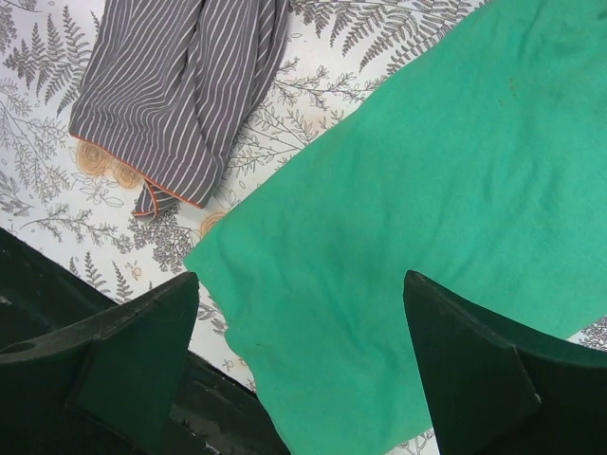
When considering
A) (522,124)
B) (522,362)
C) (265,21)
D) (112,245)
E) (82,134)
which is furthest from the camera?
(112,245)

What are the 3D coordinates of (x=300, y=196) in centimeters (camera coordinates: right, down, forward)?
(-0.3, -2.7, 28.6)

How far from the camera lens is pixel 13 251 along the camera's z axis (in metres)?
0.375

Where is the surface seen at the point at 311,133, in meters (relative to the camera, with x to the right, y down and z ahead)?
(0.006, -0.078, 0.297)

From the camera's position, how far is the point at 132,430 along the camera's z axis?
0.302 feet

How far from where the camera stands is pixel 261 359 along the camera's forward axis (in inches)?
11.56

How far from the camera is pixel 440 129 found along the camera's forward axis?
26.5 cm

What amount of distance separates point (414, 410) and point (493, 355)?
0.228m

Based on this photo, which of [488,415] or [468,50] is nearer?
[488,415]

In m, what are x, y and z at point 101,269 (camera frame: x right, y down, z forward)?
(-0.192, 0.036, 0.350)

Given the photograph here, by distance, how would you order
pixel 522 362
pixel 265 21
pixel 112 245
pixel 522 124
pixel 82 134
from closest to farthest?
1. pixel 522 362
2. pixel 522 124
3. pixel 265 21
4. pixel 82 134
5. pixel 112 245

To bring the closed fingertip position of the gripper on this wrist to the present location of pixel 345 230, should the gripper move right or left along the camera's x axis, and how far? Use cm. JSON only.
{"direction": "right", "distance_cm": 3.2}

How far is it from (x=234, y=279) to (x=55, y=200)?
0.666ft

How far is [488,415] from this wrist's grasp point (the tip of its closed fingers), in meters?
0.083

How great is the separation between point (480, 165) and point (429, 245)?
0.212ft

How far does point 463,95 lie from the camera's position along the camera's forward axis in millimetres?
260

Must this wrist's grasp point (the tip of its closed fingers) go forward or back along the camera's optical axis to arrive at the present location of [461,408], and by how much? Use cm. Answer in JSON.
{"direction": "back", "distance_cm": 5.5}

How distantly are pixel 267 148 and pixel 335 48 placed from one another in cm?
9.3

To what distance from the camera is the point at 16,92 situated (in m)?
0.361

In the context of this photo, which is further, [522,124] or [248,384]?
[248,384]

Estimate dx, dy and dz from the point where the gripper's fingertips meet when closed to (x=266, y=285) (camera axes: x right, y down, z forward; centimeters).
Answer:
(-2.8, 2.4, 14.5)

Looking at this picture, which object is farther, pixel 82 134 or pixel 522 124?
pixel 82 134

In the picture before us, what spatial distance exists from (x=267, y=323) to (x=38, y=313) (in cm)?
25.2

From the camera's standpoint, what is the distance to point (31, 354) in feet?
0.220

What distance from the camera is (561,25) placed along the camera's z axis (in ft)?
0.776

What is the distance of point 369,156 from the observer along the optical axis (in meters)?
0.276

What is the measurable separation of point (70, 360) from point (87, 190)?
32.9 cm
